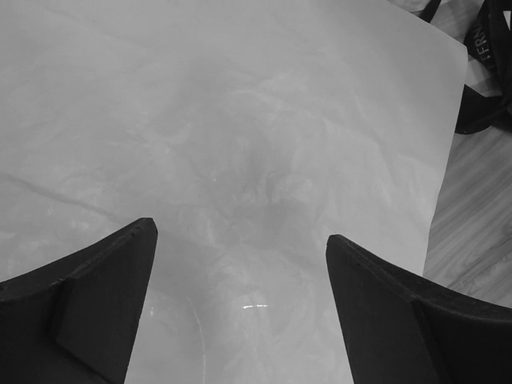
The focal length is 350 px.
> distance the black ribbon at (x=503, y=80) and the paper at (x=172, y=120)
About 313 millimetres
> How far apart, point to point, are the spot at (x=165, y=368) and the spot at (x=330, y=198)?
About 185 millimetres
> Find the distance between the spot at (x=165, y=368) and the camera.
About 243 millimetres
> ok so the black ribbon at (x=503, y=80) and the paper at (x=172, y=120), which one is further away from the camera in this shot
The black ribbon
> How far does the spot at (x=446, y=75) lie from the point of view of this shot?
About 340 millimetres
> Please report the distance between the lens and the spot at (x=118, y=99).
About 274 millimetres
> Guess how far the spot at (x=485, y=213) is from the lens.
About 329 millimetres
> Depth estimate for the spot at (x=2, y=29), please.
About 265 millimetres
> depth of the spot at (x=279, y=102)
About 304 millimetres
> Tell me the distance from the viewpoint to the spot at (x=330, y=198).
About 296 millimetres
